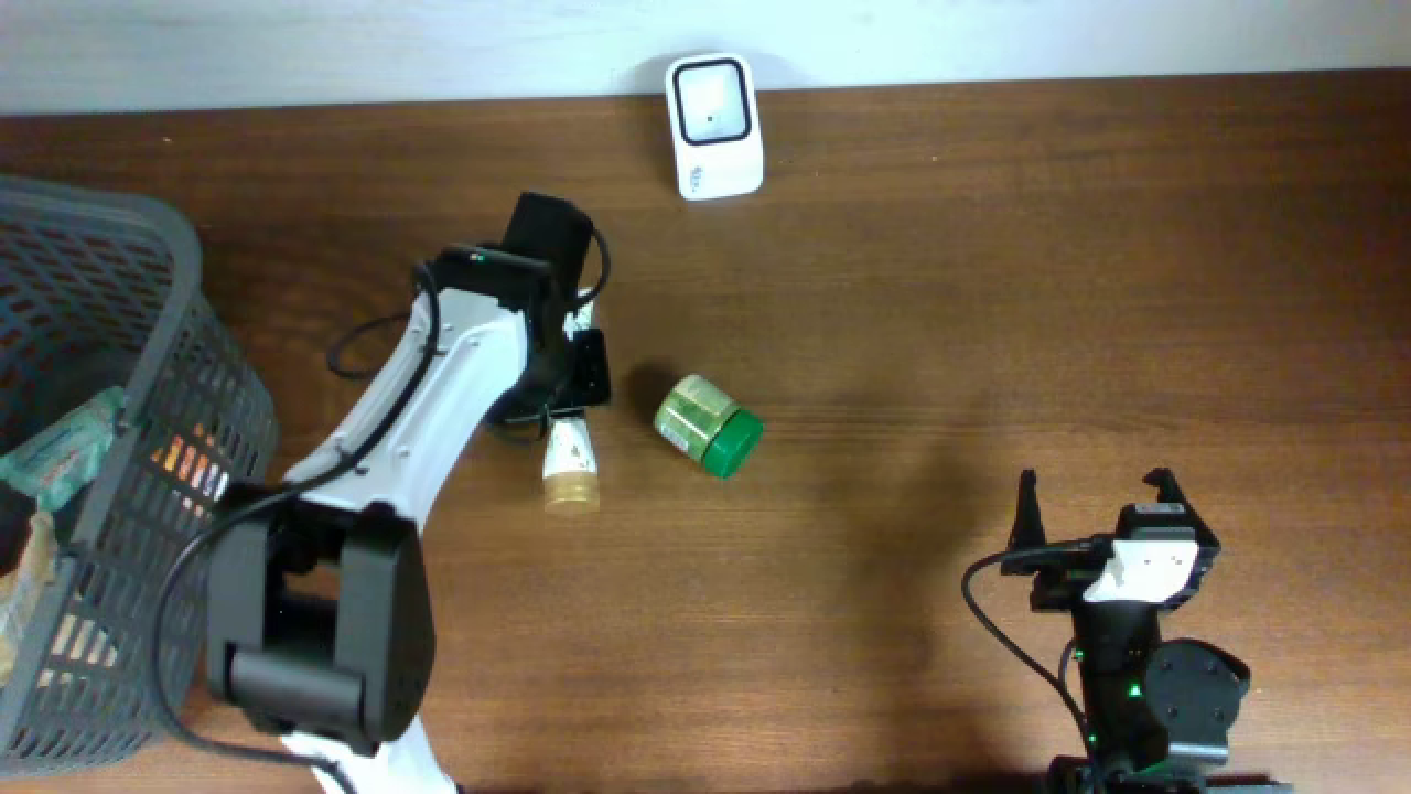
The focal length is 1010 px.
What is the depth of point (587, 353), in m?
0.792
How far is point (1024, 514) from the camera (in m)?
0.735
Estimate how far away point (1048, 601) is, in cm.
73.3
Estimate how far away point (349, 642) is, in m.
0.458
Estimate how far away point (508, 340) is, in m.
0.588
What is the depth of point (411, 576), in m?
0.466
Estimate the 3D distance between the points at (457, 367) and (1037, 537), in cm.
42.5
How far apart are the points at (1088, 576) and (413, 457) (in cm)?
46.8
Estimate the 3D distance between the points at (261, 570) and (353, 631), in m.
0.050
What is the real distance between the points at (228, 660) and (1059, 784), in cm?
54.5
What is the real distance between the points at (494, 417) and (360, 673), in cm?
33.9
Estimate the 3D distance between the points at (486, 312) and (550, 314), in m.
0.059
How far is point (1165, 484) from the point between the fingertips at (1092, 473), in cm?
5.1
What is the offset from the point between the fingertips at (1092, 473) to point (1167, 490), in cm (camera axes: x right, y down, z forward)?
4.5, 1.1, -2.7
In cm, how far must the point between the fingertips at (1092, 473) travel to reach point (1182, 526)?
7.6
